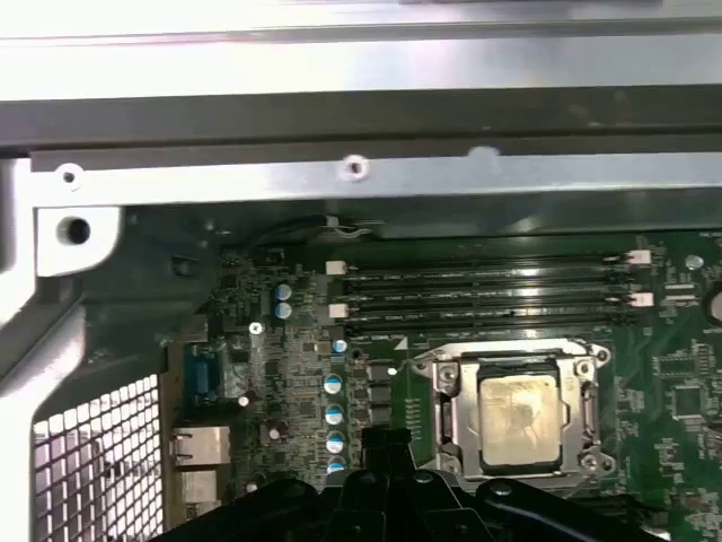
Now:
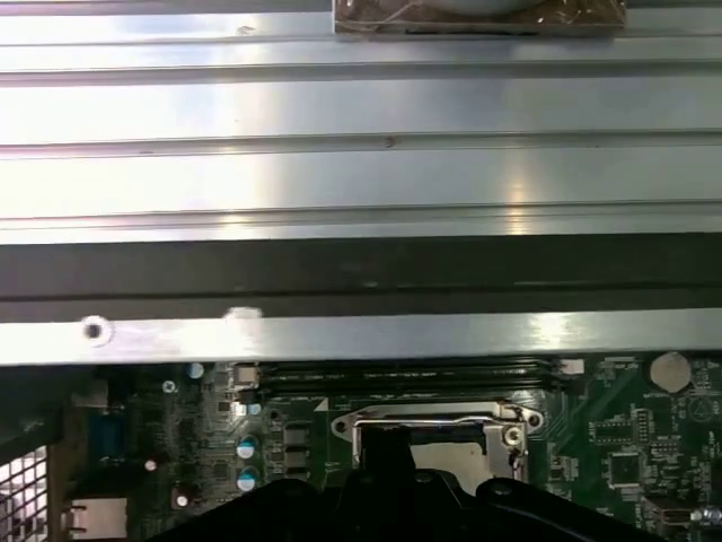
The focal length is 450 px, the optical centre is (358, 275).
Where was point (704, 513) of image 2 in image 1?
out of view
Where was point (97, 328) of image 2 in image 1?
[357, 165]
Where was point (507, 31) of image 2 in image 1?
out of view
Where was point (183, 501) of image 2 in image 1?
[275, 435]
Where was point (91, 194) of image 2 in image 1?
hidden
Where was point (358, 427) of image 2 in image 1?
[436, 364]
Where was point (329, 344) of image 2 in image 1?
[556, 179]
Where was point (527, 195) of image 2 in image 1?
hidden
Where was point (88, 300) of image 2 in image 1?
[349, 142]
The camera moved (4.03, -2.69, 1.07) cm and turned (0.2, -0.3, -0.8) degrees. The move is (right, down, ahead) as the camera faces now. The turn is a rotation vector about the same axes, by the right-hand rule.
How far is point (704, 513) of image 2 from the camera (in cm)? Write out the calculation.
Match in image 1: out of view, so can't triangulate
Depth by eye ≈ 21.8 cm
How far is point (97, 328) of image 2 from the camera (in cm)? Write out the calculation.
Match in image 1: (357, 165)
Lens distortion: small
With the camera's turn undone = (357, 165) rotated by (-0.2, 0.3, 0.8) degrees = (361, 167)
Shift in x = 361 − 97 = 264 px
Pixels from centre = 361 − 358 = 3 px
Depth = (focal length × move right − pixels from centre × move ahead) / shift = (450 × 4.03 − 3 × 1.07) / 264 = (1813.5 − 3.21) / 264 = 1810.29 / 264 = 6.9 cm
